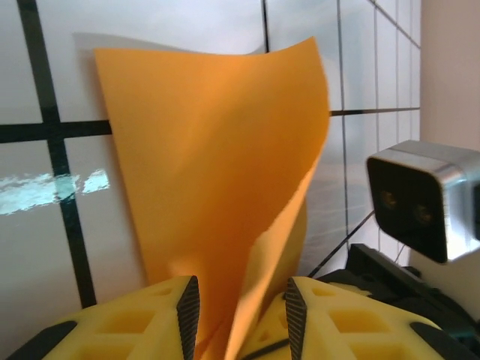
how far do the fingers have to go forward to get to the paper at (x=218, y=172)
1.5 in.
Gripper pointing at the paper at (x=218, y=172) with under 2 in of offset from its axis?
Yes.
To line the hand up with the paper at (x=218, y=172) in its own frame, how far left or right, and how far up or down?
0.4 in left, 0.9 in up.
